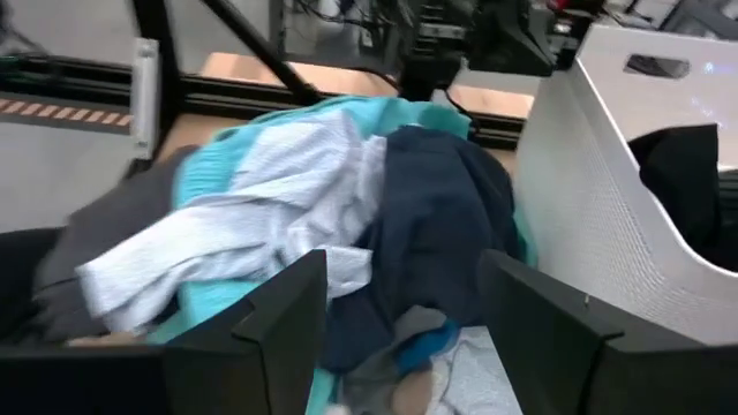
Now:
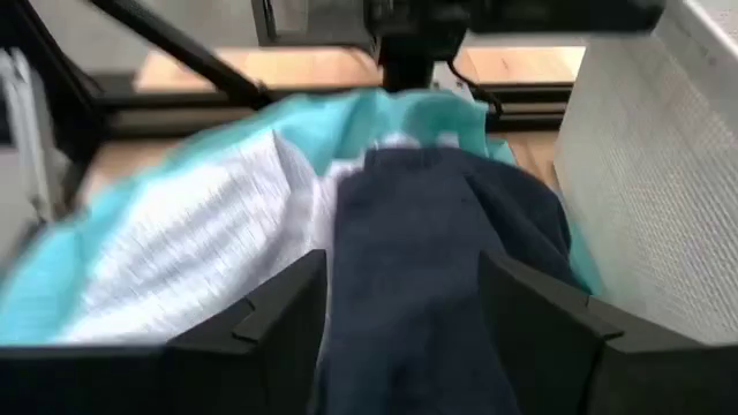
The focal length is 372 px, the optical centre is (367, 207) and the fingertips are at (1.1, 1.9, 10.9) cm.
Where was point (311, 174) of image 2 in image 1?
[361, 138]
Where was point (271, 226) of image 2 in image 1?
[340, 161]
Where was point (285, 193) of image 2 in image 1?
[348, 144]
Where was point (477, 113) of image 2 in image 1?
[464, 122]
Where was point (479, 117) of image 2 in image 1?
[464, 124]
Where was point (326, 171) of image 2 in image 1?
[369, 138]
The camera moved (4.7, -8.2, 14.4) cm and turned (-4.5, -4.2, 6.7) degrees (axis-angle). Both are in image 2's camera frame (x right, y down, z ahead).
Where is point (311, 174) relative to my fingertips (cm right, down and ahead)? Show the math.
In image 1: (361, 138)
Lens distortion: small
Corrected for the turn = (361, 138) rotated by (4.5, 4.2, -6.7) degrees = (378, 107)
Disparity in x = 378 − 311 = 67 px
Pixels from centre = 378 − 367 = 11 px
Depth = (focal length × move right − pixels from centre × move ahead) ÷ disparity = (372 × 4.7 − 11 × 14.4) ÷ 67 = (1748.4 − 158.4) ÷ 67 = 1590 ÷ 67 = 23.7 cm
Right of the camera = (x − centre x) × depth ÷ focal length = (311 − 367) × 23.7 ÷ 372 = -3.6 cm
Down from the camera = (y − centre y) × depth ÷ focal length = (174 − 207) × 23.7 ÷ 372 = -2.1 cm
From the fingertips = (right, down, depth) − fingertips = (-3.6, -2.1, 23.7) − (1.1, 1.9, 10.9) = (-4.7, -4.0, 12.8) cm
Between the fingers? no
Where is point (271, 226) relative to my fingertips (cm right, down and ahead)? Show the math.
In image 1: (340, 161)
Lens distortion: small
Corrected for the turn = (340, 161) rotated by (4.5, 4.2, -6.7) degrees = (360, 133)
Disparity in y = 133 − 226 = -93 px
Pixels from centre = 133 − 207 = -74 px
Depth = (focal length × move down − pixels from centre × move ahead) ÷ disparity = (372 × (-8.2) − (-74) × 14.4) ÷ (-93) = (-3050.4 − (-1065.6)) ÷ (-93) = -1984.8 ÷ (-93) = 21.3 cm
Right of the camera = (x − centre x) × depth ÷ focal length = (271 − 367) × 21.3 ÷ 372 = -5.5 cm
Down from the camera = (y − centre y) × depth ÷ focal length = (226 − 207) × 21.3 ÷ 372 = 1.1 cm
From the fingertips = (right, down, depth) − fingertips = (-5.5, 1.1, 21.3) − (1.1, 1.9, 10.9) = (-6.6, -0.8, 10.4) cm
Between the fingers? no
